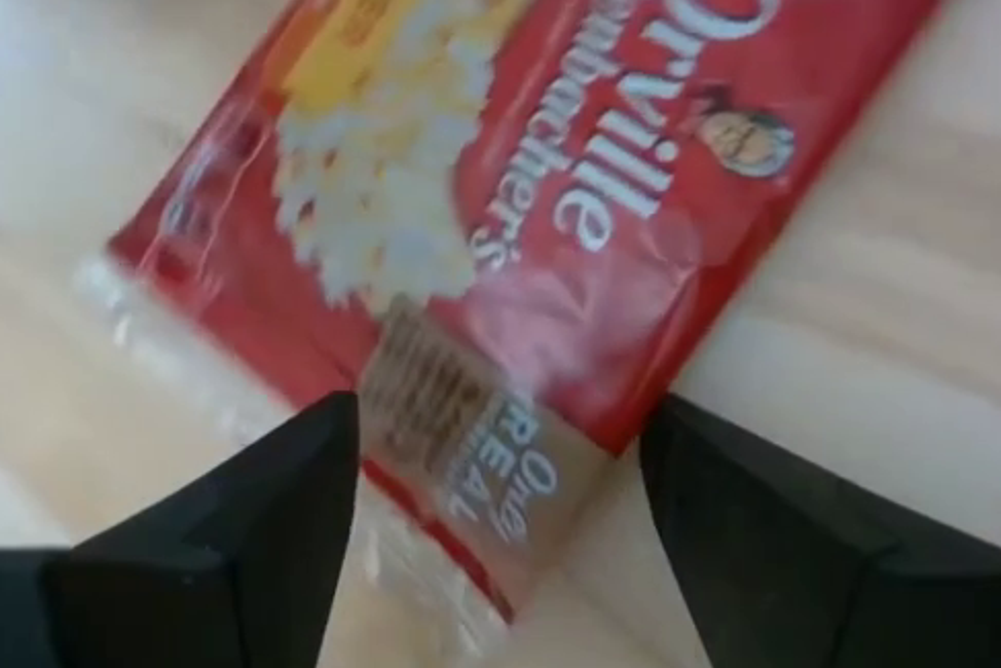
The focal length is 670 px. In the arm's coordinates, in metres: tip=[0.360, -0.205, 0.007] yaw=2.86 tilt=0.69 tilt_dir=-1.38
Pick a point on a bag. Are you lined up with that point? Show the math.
Bag: at (494, 243)
Spot straight below the gripper: (505, 423)
Gap right in the picture ≈ 0.000 m
Gap up in the picture ≈ 0.029 m
Picture right, in the arm's axes = (cos(yaw), sin(yaw)) = (cos(2.86), sin(2.86)) = (-0.961, 0.278)
Picture up, in the arm's axes = (-sin(yaw), cos(yaw)) = (-0.278, -0.961)
Move = gap right * picture right + gap up * picture up = 0.000 * (-0.961, 0.278) + 0.029 * (-0.278, -0.961) = (-0.008, -0.028) m
New position = tip + move = (0.360, -0.205) + (-0.008, -0.028) = (0.352, -0.233) m
Length of the move = sqrt((-0.008)^2 + (-0.028)^2) = 0.029 m
Lined up (within 0.02 m)? 0.029 >= 0.02, so no
